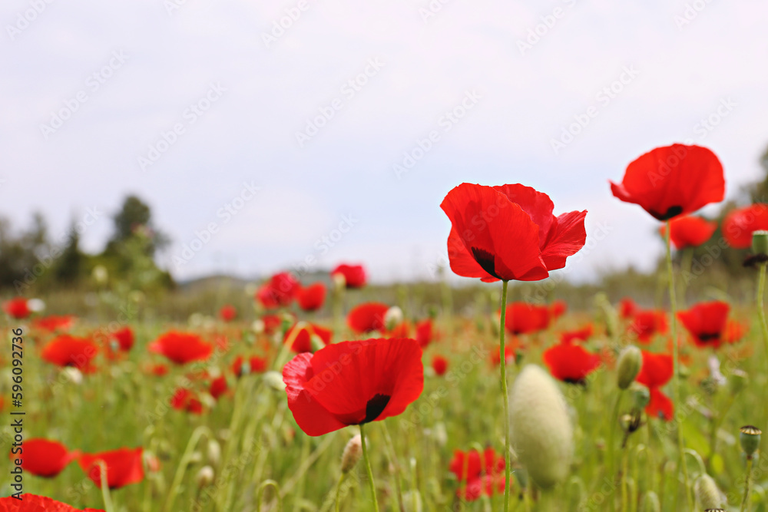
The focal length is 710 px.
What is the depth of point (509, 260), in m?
0.35
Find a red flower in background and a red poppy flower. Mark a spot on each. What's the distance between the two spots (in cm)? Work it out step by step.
Red flower in background: pixel (509, 232), depth ≈ 34.0 cm
Red poppy flower: pixel (353, 383), depth ≈ 34.1 cm
Gap across the image ≈ 10.4 cm
Depth gap = 34.1 - 34.0 = 0.1 cm
Straight-line distance = √(gap across the image² + depth gap²) = √(10.4² + 0.1²) = 10.4 cm
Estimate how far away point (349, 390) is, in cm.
34.1
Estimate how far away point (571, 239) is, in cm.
35.6
